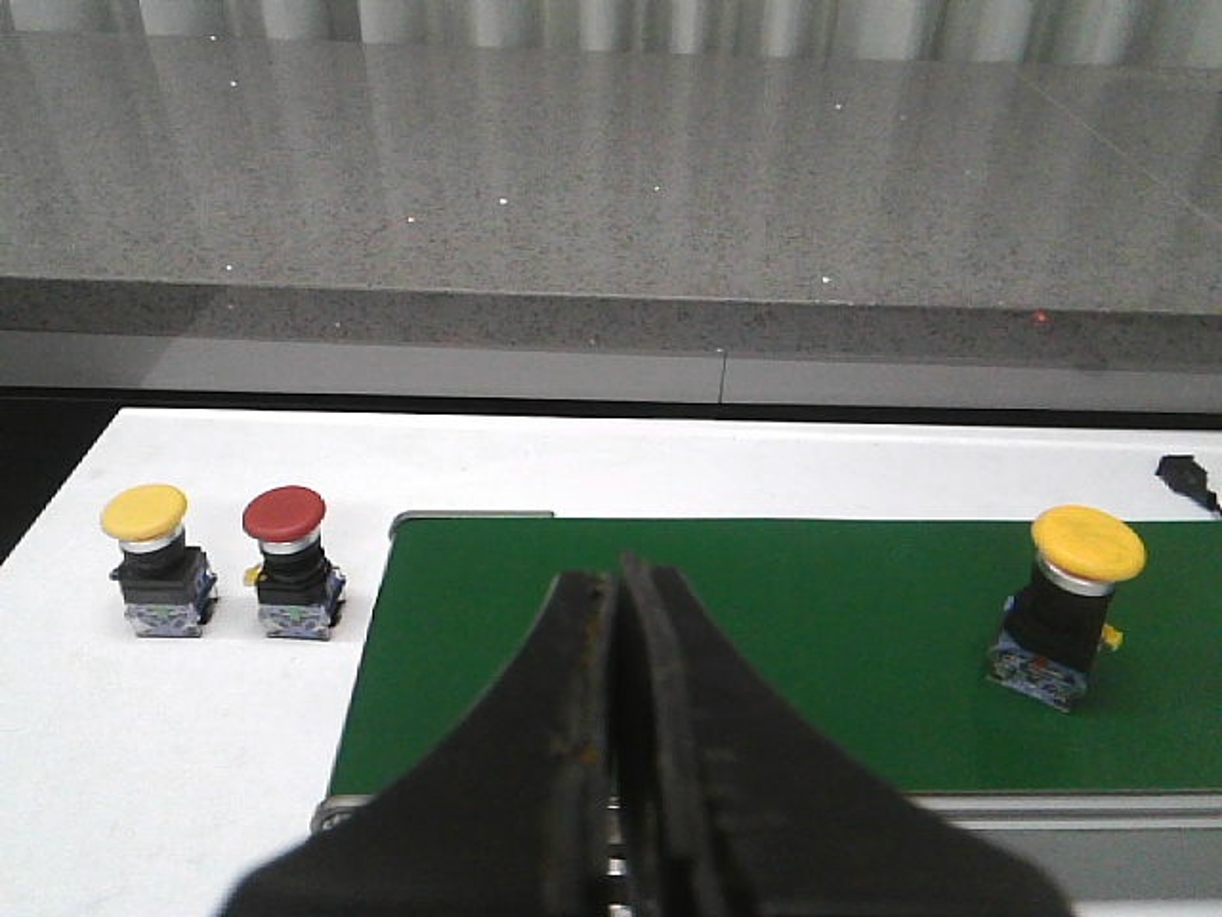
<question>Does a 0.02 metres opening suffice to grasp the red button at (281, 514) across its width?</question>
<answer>nope</answer>
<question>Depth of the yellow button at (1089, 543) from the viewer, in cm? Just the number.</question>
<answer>35.5</answer>
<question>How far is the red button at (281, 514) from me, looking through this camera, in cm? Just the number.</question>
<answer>44.9</answer>
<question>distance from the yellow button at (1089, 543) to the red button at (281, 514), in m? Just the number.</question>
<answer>0.350</answer>
